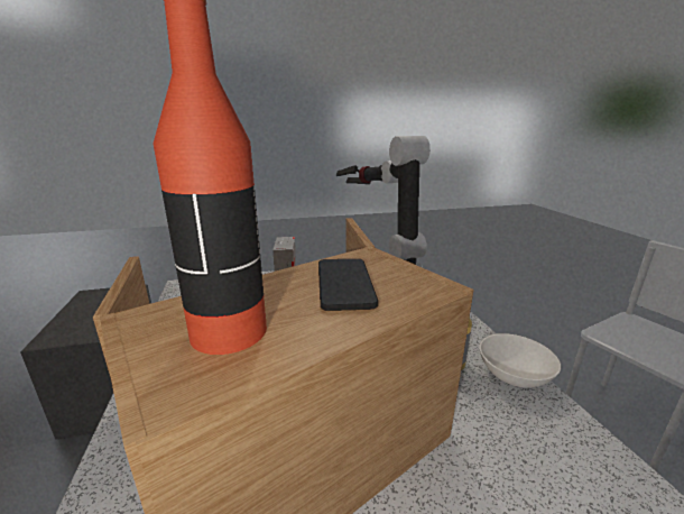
- the phone at (345, 285) distance from the bottle at (208, 189) (meters): 0.222
- depth of the phone at (345, 285) (meters): 0.445
- the bottle at (208, 189) depth estimate (meters): 0.273
- the bowl at (519, 360) behind the spot at (137, 283) (depth) (meters): 0.163
